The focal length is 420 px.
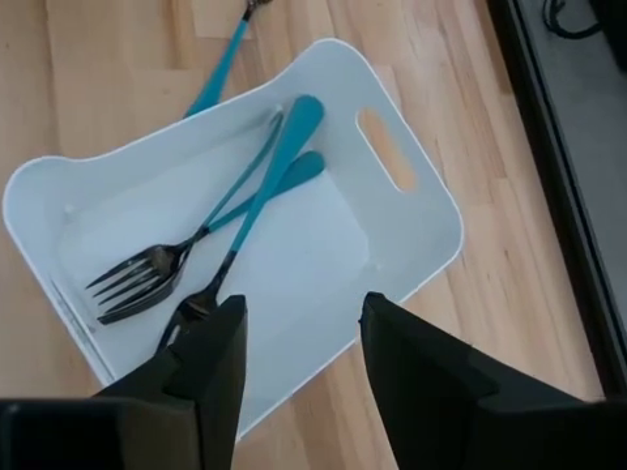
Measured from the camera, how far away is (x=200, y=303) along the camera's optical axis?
0.240m

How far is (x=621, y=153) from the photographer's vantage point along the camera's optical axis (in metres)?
1.928

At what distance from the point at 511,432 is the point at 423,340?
0.027 metres

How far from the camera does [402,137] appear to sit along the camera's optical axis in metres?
0.245

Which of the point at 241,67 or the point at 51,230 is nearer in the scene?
the point at 51,230

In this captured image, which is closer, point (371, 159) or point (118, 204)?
point (118, 204)

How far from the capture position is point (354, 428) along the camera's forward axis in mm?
274

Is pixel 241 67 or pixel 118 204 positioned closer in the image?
pixel 118 204

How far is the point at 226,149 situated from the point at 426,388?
226 millimetres

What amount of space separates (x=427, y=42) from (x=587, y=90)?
6.300 feet

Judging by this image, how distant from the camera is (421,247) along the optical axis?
25.8 centimetres

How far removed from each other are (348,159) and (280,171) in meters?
0.050

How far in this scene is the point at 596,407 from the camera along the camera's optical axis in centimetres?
4.4

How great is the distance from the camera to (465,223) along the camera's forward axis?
35.6cm

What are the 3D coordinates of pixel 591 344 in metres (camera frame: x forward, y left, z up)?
(0.385, -0.236, -0.093)

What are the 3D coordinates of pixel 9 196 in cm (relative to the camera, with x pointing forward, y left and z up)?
(14.8, 11.5, 1.5)

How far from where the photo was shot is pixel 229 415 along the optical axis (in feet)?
0.256
